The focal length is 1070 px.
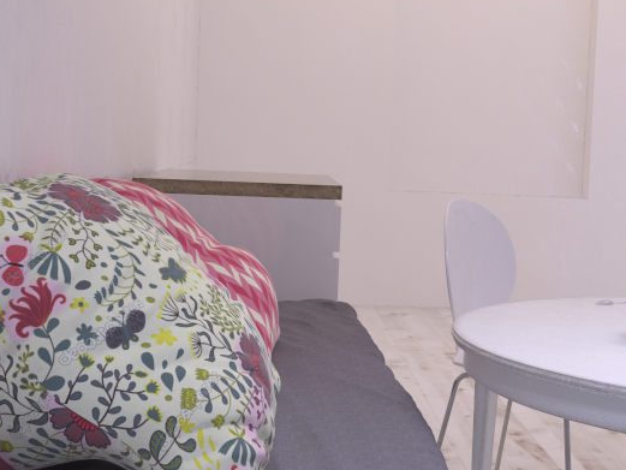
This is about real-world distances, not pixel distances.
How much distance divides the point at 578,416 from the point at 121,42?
212 cm

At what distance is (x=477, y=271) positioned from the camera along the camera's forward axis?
292 cm

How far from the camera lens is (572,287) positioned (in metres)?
6.48

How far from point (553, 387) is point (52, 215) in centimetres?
83

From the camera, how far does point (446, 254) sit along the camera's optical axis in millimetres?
2649

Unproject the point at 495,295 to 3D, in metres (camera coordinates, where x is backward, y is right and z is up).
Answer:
(-2.96, 0.51, -0.17)

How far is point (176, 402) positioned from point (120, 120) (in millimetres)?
2089

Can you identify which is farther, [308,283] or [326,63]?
[326,63]

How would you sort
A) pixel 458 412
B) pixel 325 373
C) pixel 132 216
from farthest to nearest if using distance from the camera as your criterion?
1. pixel 458 412
2. pixel 325 373
3. pixel 132 216

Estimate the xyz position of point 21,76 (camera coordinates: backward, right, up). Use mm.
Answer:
(-2072, -555, 303)

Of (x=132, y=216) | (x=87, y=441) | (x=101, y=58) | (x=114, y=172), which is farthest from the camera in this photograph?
(x=114, y=172)

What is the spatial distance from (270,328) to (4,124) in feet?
2.16

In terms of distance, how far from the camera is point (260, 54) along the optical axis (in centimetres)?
630

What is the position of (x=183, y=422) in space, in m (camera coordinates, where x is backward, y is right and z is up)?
(-1.39, -0.17, -0.24)

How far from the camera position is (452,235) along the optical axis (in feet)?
9.15

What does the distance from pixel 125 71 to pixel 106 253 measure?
205 cm

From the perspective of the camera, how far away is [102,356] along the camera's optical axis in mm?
1403

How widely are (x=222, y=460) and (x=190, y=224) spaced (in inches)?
35.4

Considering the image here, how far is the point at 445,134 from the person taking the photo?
256 inches

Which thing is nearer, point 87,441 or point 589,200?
point 87,441

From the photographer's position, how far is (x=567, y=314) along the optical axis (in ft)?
7.49

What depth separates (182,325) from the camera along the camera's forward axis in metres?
1.49

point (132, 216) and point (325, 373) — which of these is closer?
point (132, 216)
